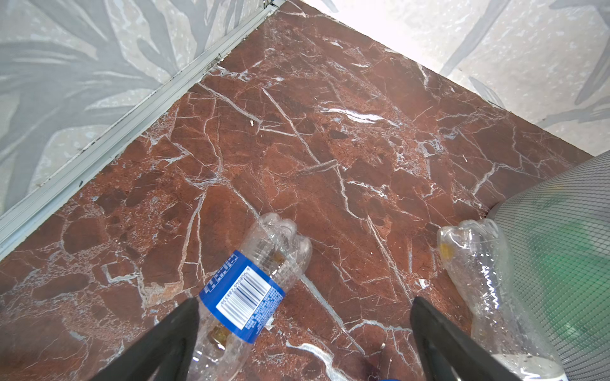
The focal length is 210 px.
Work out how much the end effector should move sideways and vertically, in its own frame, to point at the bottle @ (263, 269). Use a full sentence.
The sideways and vertical offset from the gripper's axis to the bottle @ (263, 269) is 3.1 cm to the left and 4.3 cm down.
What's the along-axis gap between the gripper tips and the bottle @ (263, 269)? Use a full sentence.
Depth-wise, along the approach, the bottle @ (263, 269) lies in front of the fingers by 6.6 cm.
